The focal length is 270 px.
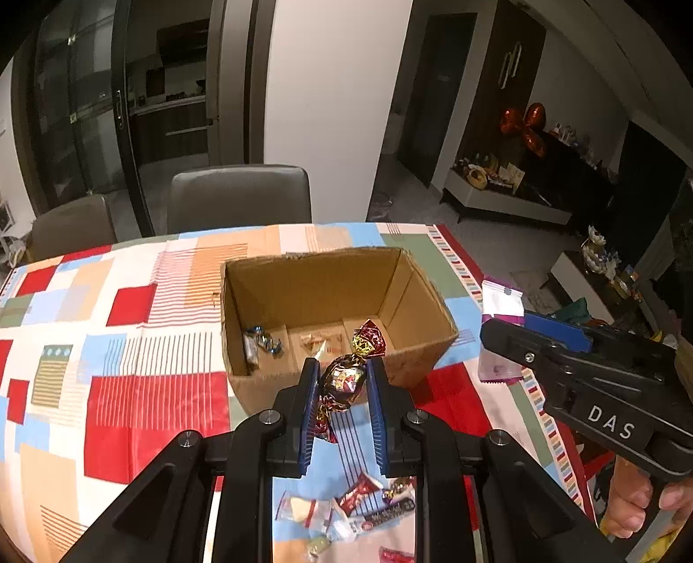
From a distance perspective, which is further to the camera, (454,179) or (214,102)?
(454,179)

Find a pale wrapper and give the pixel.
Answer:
(319, 341)

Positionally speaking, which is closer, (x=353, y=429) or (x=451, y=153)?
(x=353, y=429)

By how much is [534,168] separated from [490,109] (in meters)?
0.861

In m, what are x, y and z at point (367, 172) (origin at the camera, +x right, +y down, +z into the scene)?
(0.116, -0.593, 1.391)

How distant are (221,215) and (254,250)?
173mm

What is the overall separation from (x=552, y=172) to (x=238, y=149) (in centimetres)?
317.0

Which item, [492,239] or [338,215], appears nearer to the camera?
[338,215]

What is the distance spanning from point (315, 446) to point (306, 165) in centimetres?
127.5

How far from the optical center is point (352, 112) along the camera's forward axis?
3.689 ft

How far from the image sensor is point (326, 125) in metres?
1.147

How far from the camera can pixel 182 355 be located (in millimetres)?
349

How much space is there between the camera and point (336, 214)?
154.7 centimetres

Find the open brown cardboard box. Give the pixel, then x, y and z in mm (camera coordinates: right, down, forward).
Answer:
[417, 355], at (71, 73, 258)

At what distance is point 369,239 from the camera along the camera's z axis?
62.1 cm

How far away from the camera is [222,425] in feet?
0.956

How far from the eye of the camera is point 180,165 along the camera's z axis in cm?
245.2

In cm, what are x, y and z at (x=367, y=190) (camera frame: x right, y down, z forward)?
(11.8, -51.4, 148.0)

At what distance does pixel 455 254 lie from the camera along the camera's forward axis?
0.641 metres

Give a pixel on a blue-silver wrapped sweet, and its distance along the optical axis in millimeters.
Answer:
(262,341), 365 millimeters
